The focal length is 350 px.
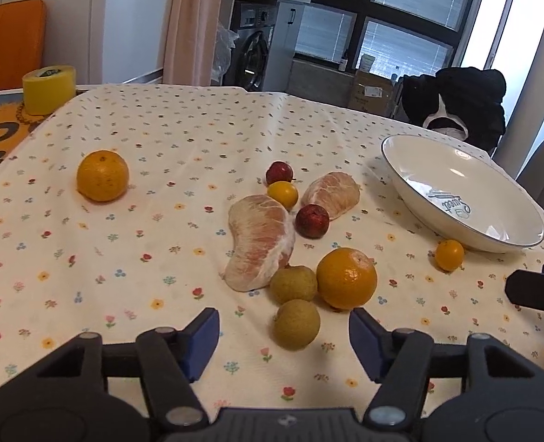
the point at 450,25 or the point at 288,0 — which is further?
the point at 450,25

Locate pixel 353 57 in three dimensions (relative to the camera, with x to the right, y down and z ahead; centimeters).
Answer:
(65.9, -135.1, 257.4)

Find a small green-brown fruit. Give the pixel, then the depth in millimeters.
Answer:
(297, 324), 178 millimeters

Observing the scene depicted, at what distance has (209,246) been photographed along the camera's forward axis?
236 mm

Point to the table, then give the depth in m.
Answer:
(57, 257), 0.200 m

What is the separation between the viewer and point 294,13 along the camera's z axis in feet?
7.260

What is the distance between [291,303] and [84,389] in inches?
5.36

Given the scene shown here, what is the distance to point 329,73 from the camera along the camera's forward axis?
8.600 ft

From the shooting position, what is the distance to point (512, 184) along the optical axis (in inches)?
14.35

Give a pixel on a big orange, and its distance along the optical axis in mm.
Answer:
(346, 278), 199 mm

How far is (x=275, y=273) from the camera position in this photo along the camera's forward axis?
21.0 cm

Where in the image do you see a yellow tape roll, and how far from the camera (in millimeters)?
[49,90], 364 millimeters

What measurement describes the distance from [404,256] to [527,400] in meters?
0.227

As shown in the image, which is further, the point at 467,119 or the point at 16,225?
the point at 467,119

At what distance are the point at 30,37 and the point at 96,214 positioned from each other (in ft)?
2.794

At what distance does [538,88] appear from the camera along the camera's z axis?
98.2cm

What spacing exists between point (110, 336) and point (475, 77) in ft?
4.658

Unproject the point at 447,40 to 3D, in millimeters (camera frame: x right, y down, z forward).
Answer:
(1369, -1448, 2223)

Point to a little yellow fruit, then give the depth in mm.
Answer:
(283, 195), 280 mm

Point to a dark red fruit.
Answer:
(312, 222)

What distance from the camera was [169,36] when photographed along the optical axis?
41.18 inches

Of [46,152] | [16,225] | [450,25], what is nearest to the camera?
[16,225]

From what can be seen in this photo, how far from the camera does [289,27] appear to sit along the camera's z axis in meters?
2.238
